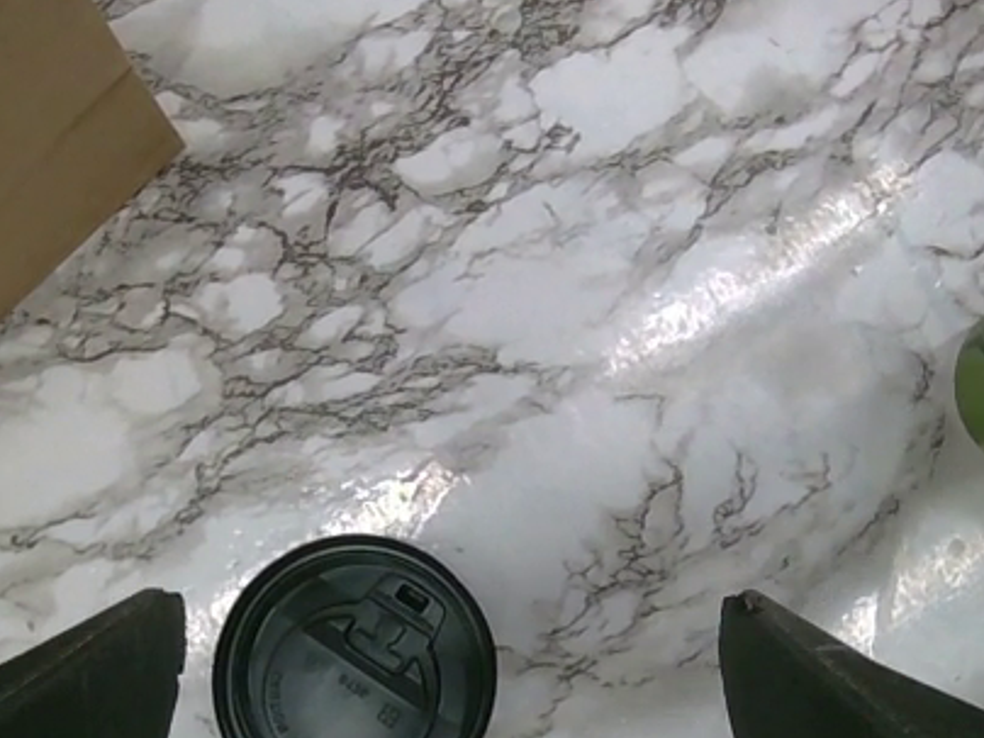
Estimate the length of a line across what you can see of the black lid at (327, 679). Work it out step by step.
Real size ≈ 9.2 cm
Opposite edges: (215, 679), (495, 679)
Apparent size = 495 - 215 = 280 px
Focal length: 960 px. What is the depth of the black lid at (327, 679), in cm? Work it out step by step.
Distance = focal length × real size / apparent size = 960 × 9.2 / 280 = 31.5 cm
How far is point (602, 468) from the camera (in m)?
0.350
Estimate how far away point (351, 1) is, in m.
0.358
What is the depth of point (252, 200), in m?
0.353
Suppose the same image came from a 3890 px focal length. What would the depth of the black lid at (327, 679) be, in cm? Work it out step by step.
Distance = focal length × real size / apparent size = 3890 × 9.2 / 280 = 127.8 cm
